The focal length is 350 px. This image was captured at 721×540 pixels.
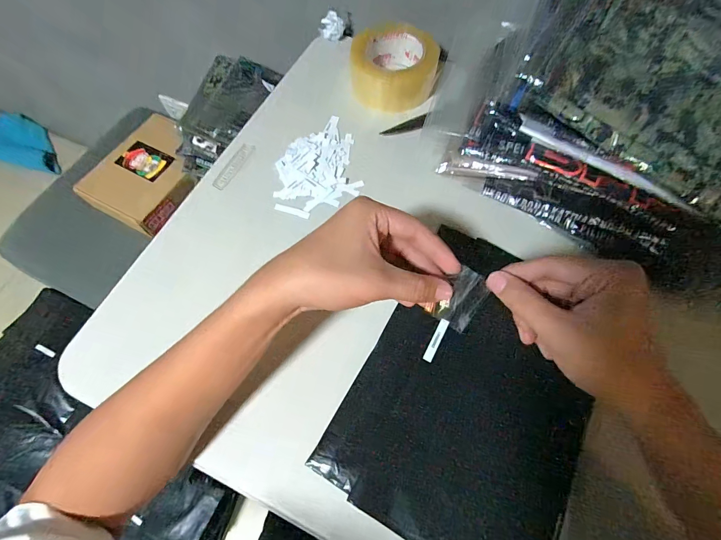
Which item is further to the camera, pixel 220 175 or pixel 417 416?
pixel 220 175

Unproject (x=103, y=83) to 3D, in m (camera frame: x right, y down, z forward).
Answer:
(-1.157, -0.837, 1.581)

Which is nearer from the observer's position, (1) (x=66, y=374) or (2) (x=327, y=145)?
(1) (x=66, y=374)

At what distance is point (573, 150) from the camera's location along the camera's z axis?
322 millimetres

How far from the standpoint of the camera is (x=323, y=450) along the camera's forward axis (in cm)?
29.9

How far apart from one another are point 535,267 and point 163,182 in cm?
80.5

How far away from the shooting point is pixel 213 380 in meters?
0.263

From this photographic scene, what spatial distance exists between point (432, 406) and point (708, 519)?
20.3 centimetres

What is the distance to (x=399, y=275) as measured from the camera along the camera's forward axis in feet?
0.823

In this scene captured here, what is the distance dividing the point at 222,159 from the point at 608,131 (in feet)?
1.356

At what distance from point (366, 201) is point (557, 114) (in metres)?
0.185

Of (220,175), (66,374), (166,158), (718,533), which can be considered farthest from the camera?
(166,158)

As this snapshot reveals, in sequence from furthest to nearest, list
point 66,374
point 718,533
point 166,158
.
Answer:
point 166,158
point 66,374
point 718,533

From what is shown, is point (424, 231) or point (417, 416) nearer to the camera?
point (424, 231)

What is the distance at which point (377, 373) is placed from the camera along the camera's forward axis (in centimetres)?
32.7

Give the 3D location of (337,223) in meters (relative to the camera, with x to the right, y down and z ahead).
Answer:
(-0.017, -0.034, 0.255)

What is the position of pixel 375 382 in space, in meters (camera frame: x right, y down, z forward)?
(0.014, 0.104, 0.324)

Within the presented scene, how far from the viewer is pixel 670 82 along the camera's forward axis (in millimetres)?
307

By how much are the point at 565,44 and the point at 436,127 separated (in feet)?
0.566

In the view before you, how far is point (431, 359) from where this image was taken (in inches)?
12.90

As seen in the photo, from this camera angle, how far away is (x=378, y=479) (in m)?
0.288

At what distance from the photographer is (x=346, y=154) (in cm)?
45.1

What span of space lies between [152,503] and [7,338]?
485mm
